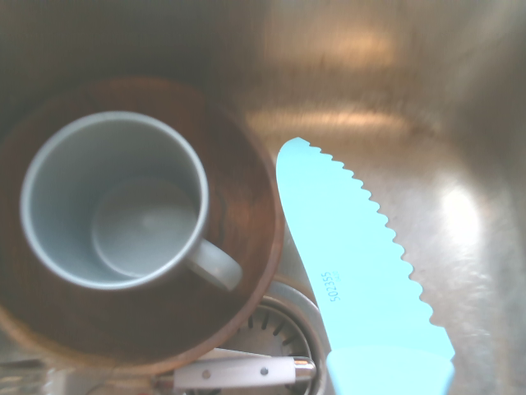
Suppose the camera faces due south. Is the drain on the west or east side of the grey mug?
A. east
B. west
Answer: B
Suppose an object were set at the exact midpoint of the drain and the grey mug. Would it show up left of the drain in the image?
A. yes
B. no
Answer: A
